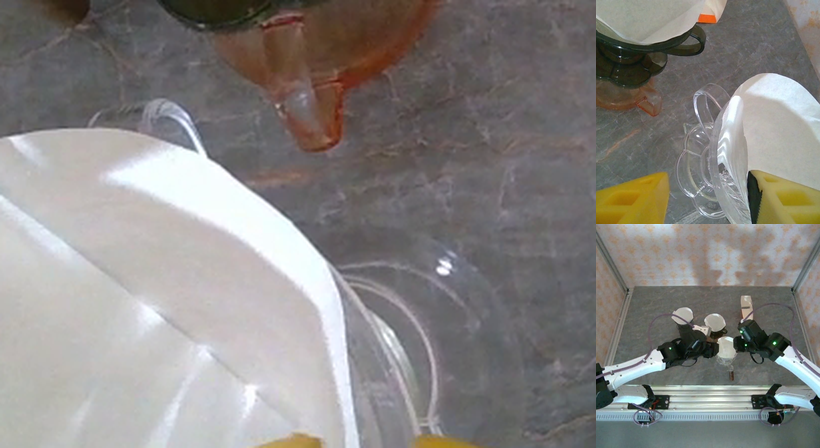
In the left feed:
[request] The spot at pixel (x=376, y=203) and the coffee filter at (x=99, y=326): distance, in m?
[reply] 0.18
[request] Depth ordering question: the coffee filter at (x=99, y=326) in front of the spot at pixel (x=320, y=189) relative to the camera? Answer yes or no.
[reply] Yes
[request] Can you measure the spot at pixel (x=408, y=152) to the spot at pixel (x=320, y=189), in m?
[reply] 0.04
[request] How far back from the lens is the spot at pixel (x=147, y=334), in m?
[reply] 0.16
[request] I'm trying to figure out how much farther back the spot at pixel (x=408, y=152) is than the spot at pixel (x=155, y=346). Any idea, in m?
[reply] 0.15
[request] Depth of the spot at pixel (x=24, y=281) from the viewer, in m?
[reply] 0.14
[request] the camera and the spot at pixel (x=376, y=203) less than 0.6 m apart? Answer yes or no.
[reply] Yes
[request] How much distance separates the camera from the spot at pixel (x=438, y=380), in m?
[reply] 0.30
